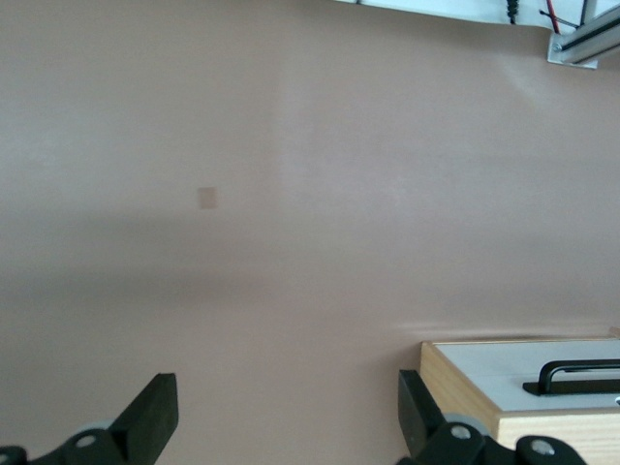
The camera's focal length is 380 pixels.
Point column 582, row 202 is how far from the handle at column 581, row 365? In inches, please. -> The 3D distance between the handle at column 581, row 365 and point column 582, row 202 comes to 10.5 inches.
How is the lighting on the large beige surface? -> The lighting is soft and somewhat dim, with faint shadows and dull reflections on the surface.
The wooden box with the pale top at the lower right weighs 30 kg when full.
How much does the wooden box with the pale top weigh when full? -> 30 kg
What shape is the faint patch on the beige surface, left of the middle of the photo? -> Roughly square
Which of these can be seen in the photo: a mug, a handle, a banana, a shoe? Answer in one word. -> Handle
